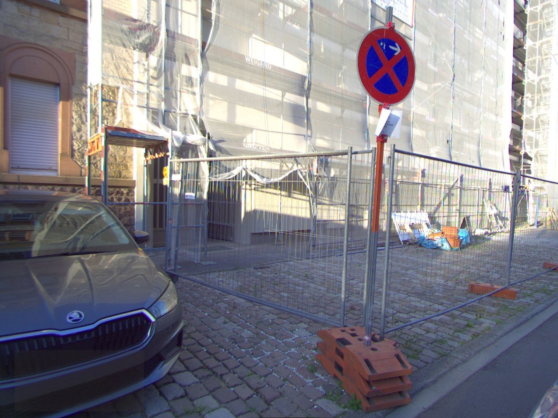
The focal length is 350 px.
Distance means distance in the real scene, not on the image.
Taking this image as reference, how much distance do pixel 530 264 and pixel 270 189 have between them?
6918 mm

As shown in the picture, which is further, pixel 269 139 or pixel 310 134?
pixel 269 139

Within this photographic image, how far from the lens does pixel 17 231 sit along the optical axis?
4399mm

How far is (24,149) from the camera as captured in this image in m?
7.01

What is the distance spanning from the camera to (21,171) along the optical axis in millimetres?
6985

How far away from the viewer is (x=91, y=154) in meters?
7.16

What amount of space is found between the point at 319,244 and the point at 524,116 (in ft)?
60.7

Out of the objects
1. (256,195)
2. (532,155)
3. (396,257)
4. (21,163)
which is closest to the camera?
(21,163)

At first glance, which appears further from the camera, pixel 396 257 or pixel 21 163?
pixel 396 257

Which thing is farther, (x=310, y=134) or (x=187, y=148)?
(x=310, y=134)

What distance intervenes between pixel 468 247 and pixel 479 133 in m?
7.86

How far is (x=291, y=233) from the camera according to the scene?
35.8 feet

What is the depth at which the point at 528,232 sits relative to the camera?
15.8 meters

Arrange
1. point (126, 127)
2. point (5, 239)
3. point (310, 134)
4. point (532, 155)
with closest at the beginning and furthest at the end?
point (5, 239)
point (126, 127)
point (310, 134)
point (532, 155)

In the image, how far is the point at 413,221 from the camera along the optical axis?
451 inches

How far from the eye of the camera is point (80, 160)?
7.41 meters

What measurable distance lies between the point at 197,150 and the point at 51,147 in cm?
302

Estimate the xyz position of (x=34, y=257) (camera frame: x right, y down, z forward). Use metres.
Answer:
(-1.80, 0.35, 2.64)

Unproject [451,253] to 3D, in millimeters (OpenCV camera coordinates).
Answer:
(4758, 1174, 9380)

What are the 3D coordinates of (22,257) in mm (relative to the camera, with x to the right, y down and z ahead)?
(-1968, 362, 2749)

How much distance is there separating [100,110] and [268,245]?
5.06 metres

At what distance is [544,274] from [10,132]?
11124 mm

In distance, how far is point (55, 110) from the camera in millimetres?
7282
